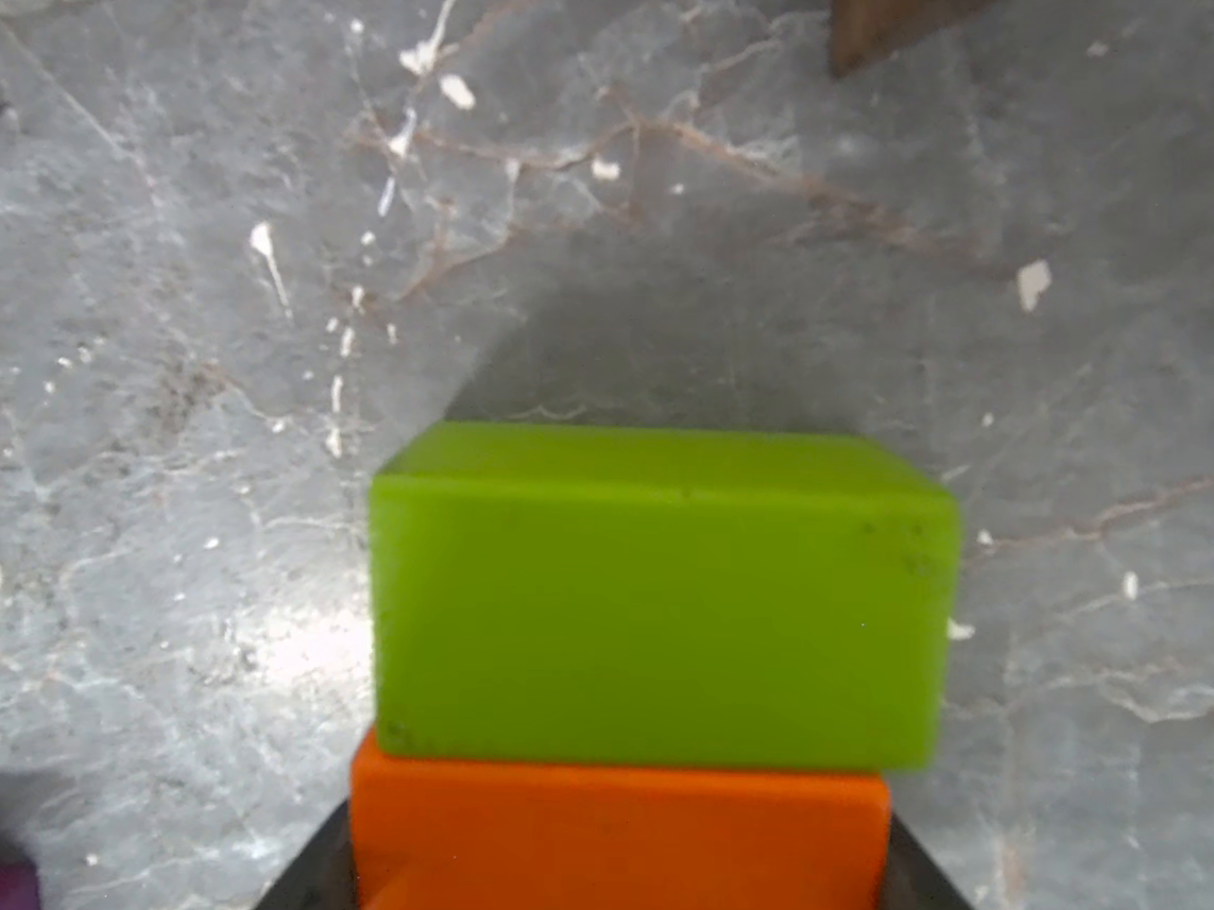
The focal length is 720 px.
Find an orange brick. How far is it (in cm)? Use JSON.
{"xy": [615, 889], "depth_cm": 7.7}
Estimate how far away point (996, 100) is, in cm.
9.1
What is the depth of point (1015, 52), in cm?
9.0
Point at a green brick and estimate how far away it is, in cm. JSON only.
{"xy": [659, 593], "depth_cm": 7.2}
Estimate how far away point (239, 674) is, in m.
0.11
